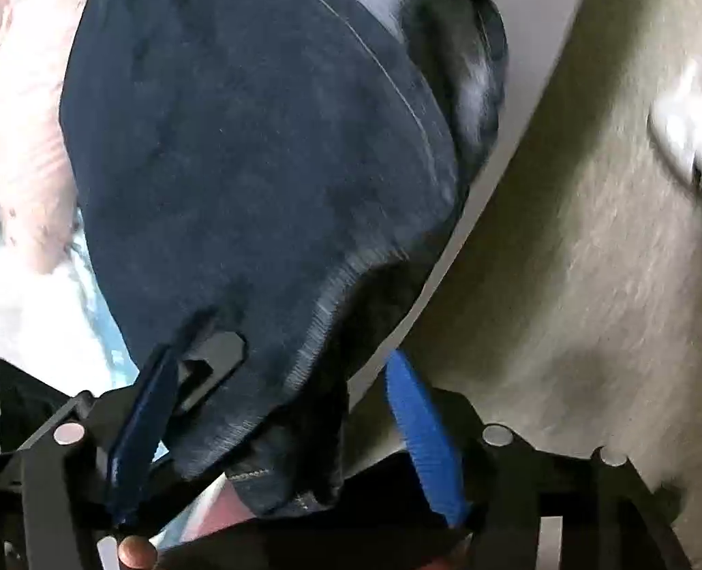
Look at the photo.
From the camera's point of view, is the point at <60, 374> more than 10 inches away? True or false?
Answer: True
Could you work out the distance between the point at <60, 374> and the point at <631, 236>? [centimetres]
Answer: 91.3
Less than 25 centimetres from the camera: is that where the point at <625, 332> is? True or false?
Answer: False
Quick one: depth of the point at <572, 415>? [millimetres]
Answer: 498
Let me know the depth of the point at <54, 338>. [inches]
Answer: 25.6
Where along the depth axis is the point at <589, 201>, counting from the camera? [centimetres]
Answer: 45.0
